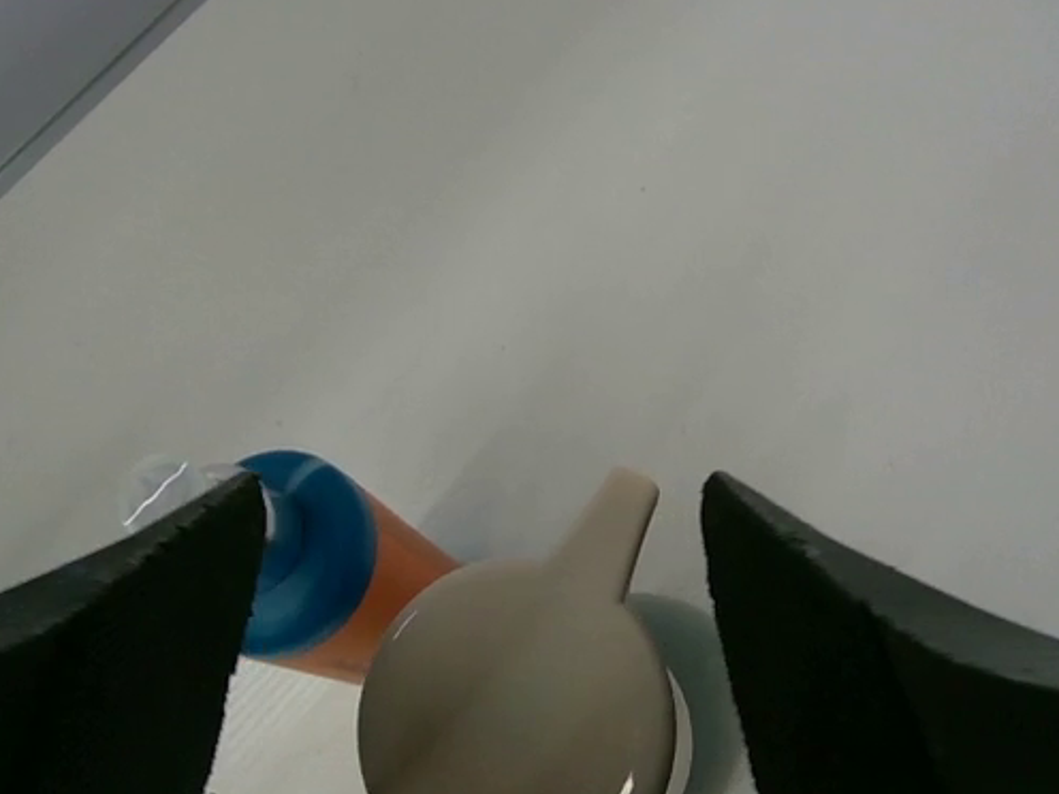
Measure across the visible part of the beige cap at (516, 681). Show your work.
Physical span ≈ 4.6 cm
Endpoints: (361, 694), (663, 670)
Span in the image = √((663 − 361)² + (694 − 670)²) = 303 px
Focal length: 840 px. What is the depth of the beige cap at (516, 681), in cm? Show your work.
Distance from the camera = focal length × physical span / span in the image = 840 × 4.6 / 303 = 12.8 cm
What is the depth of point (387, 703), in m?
0.127
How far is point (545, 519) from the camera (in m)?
0.344
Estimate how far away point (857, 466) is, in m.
0.324
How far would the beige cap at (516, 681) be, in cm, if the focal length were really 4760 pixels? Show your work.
Distance from the camera = focal length × physical span / span in the image = 4760 × 4.6 / 303 = 72.3 cm
